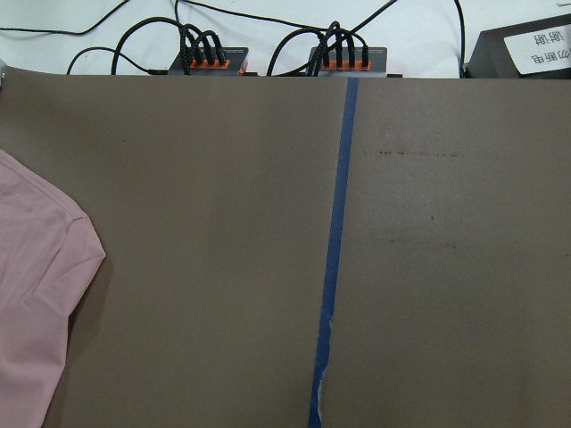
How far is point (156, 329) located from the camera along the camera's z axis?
1.105 ft

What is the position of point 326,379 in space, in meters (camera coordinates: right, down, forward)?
(0.029, 0.123, 0.305)

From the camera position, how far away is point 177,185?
0.380 m

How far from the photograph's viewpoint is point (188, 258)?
13.94 inches

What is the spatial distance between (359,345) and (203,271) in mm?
139

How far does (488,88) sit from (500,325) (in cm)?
20.6

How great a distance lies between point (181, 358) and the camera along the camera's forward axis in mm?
326

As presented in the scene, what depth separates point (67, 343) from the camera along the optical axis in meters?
0.345

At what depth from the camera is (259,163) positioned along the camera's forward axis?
0.375m

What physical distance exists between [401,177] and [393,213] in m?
0.033

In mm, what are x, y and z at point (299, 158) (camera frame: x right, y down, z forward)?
(11, -49, 371)

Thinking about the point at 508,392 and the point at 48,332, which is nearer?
the point at 508,392

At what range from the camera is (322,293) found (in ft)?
1.071

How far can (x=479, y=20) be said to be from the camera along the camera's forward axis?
0.509m

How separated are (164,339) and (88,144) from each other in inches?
8.33

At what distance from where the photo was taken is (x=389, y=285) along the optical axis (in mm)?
321

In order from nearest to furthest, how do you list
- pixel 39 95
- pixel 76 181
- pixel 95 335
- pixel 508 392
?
1. pixel 508 392
2. pixel 95 335
3. pixel 76 181
4. pixel 39 95

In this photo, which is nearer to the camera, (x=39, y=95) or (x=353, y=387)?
(x=353, y=387)

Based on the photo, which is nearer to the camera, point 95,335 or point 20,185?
point 95,335

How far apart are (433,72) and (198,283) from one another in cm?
36.9

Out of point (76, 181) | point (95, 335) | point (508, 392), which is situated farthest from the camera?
point (76, 181)

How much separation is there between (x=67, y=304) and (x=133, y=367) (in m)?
0.083

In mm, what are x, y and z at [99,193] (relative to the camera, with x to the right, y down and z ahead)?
(-177, -18, 390)
